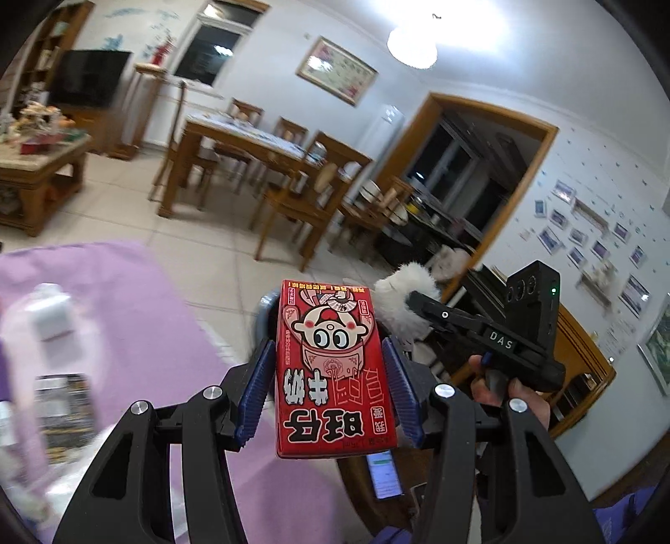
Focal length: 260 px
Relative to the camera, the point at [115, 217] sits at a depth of 1.3 metres.
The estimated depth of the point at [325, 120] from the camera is 3.1 metres.
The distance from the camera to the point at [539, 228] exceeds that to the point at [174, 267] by 0.2 metres.
